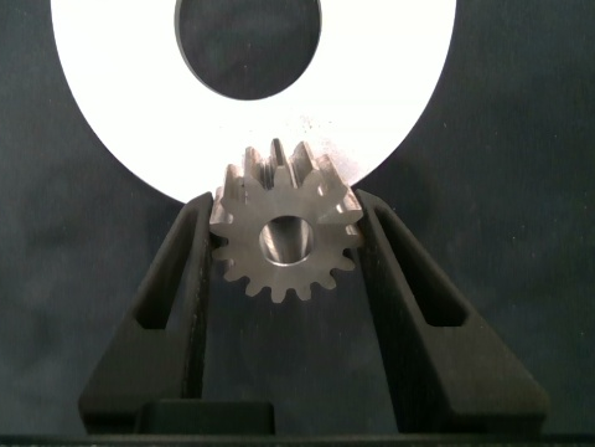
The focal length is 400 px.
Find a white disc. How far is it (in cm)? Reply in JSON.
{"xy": [117, 112], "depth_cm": 15.0}
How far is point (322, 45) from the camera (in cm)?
13.6
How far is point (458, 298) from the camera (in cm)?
8.1
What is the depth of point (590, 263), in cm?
16.2
